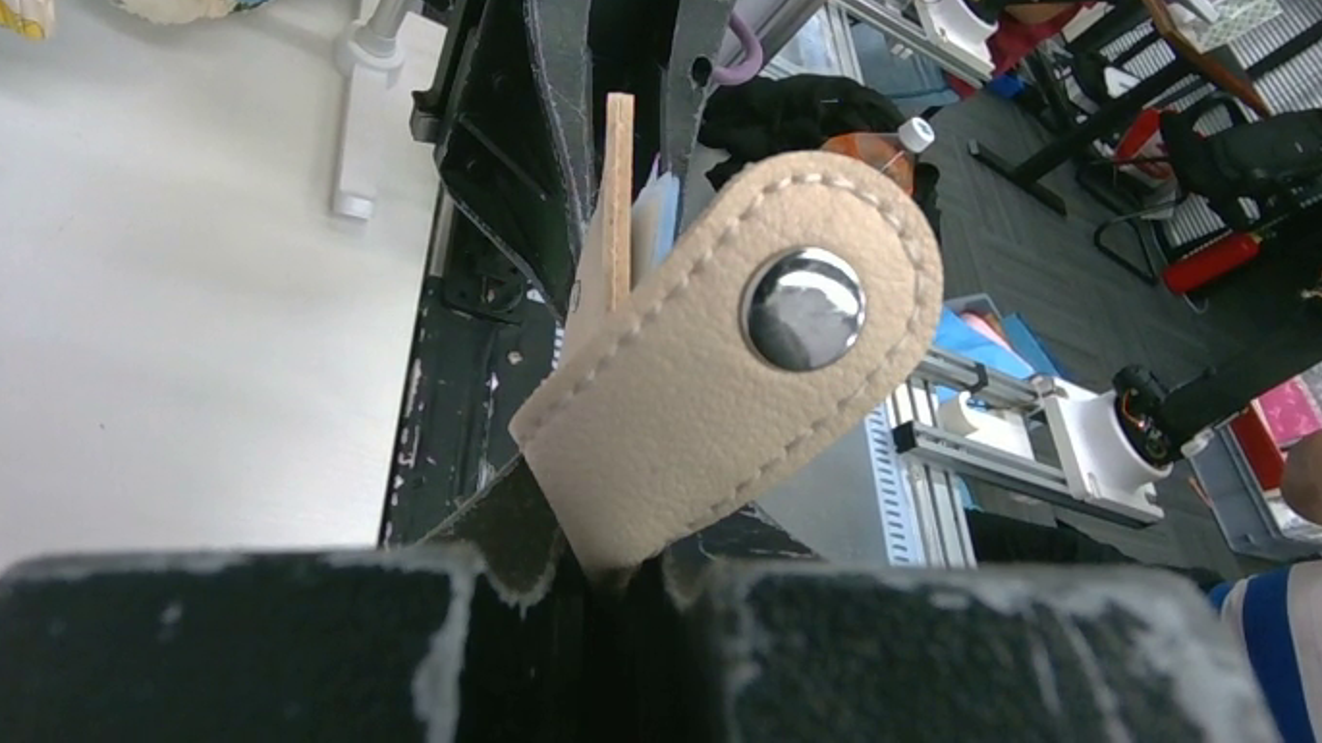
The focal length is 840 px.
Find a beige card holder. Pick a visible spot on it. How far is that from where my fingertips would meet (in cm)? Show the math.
Where the fingertips would meet: pixel (614, 387), depth ≈ 14.9 cm
Beige card holder: pixel (670, 423), depth ≈ 7.3 cm
Forward = object depth - fingertip depth = 7.3 - 14.9 = -7.6 cm
Right of the fingertips ≈ 0.6 cm
Down from the fingertips ≈ -0.6 cm
Straight-line distance = √(forward² + right² + down²) = √((-7.6)² + 0.6² + (-0.6)²) = 7.6 cm
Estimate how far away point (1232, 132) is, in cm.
343.4
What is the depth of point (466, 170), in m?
0.261
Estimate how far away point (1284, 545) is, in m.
2.813
